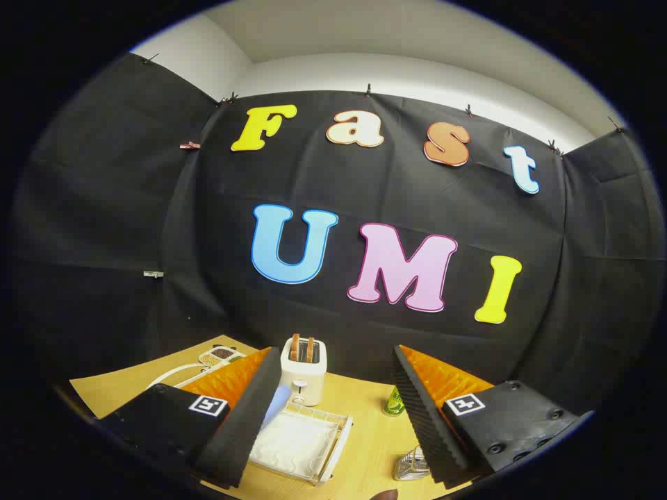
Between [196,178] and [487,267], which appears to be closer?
[487,267]

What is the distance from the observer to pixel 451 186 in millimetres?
742

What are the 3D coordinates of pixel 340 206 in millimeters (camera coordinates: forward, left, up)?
(800, -23, 178)

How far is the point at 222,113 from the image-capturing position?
0.908 meters

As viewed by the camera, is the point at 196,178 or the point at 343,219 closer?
the point at 343,219

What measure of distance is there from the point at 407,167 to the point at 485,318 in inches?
28.77

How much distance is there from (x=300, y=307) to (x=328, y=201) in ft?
1.489

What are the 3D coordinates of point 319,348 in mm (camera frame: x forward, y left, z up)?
(612, 42, -331)

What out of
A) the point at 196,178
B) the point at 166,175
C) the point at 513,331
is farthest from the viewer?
the point at 196,178

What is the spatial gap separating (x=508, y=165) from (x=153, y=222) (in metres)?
1.564

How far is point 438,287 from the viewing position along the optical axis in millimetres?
736

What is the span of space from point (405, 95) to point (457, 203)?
0.644m

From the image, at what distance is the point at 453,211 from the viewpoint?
0.738m

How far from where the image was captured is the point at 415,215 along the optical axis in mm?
759

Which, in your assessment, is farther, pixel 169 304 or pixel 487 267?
pixel 169 304

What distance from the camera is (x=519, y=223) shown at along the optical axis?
0.689m

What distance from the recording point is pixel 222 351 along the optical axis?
0.672 metres

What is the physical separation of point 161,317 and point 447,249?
125.7cm

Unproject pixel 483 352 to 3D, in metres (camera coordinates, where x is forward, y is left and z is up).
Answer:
(0.689, -0.610, -0.475)

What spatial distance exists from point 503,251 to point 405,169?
523 millimetres

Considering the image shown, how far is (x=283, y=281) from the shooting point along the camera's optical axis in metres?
0.821

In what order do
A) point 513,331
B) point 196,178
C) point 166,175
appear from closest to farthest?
point 513,331, point 166,175, point 196,178

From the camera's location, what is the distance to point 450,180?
0.743 m
